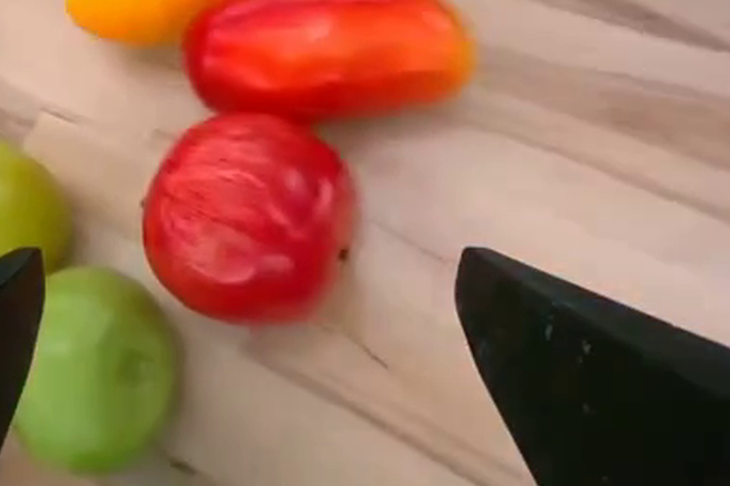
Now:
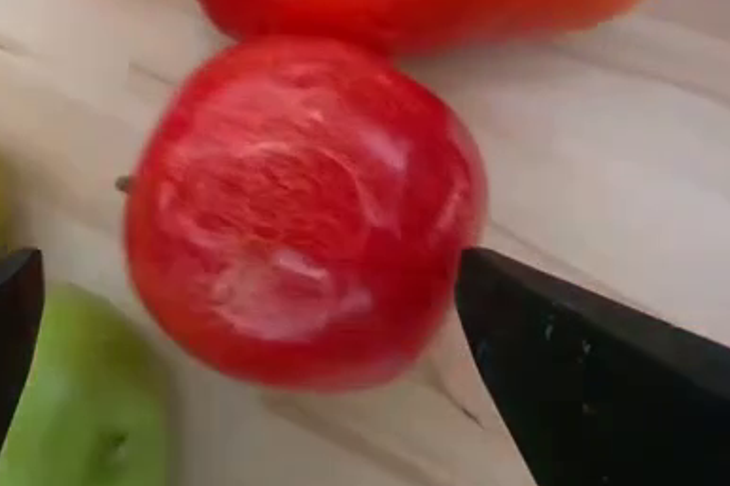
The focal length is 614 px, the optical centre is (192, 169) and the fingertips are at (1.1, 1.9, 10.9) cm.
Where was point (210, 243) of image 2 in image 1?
[187, 227]
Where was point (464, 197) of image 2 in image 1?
[333, 202]
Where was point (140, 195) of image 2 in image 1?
[150, 206]
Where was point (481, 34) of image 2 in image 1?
[366, 107]
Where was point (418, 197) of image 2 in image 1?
[304, 200]
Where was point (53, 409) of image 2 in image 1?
[103, 330]
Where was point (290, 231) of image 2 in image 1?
[230, 219]
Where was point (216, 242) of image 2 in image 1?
[190, 226]
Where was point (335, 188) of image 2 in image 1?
[255, 196]
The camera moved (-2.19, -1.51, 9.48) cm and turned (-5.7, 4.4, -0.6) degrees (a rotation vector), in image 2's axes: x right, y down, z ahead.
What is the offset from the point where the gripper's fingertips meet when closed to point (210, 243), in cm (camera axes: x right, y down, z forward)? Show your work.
Same point in image 1: (187, 227)
Lens distortion: small
Corrected for the turn = (187, 227) rotated by (5.7, -4.4, 0.6) degrees = (140, 166)
Shift in y = 166 − 243 = -77 px
Pixels from centre = 166 − 169 = -3 px
Depth = (focal length × move down − pixels from centre × move ahead) / shift = (614 × (-1.51) − (-3) × 9.48) / (-77) = (-927.14 − (-28.44)) / (-77) = -898.7 / (-77) = 11.7 cm
Right of the camera = (x − centre x) × depth / focal length = (210 − 192) × 11.7 / 614 = 0.3 cm
Down from the camera = (y − centre y) × depth / focal length = (243 − 169) × 11.7 / 614 = 1.4 cm
Offset = (right, down, depth) − fingertips = (0.3, 1.4, 11.7) − (1.1, 1.9, 10.9) = (-0.8, -0.5, 0.8) cm
Between the fingers? maybe
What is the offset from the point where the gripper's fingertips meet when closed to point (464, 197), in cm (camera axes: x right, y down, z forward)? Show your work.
Same point in image 1: (333, 202)
Lens distortion: small
Corrected for the turn = (333, 202) rotated by (5.7, -4.4, 0.6) degrees = (284, 142)
Shift in x = 284 − 464 = -180 px
Pixels from centre = 284 − 192 = 92 px
Depth = (focal length × move right − pixels from centre × move ahead) / shift = (614 × (-2.19) − 92 × 9.48) / (-180) = (-1344.66 − 872.16) / (-180) = -2216.82 / (-180) = 12.3 cm
Right of the camera = (x − centre x) × depth / focal length = (464 − 192) × 12.3 / 614 = 5.4 cm
Down from the camera = (y − centre y) × depth / focal length = (197 − 169) × 12.3 / 614 = 0.6 cm
Offset = (right, down, depth) − fingertips = (5.4, 0.6, 12.3) − (1.1, 1.9, 10.9) = (4.3, -1.3, 1.4) cm
Between the fingers? no
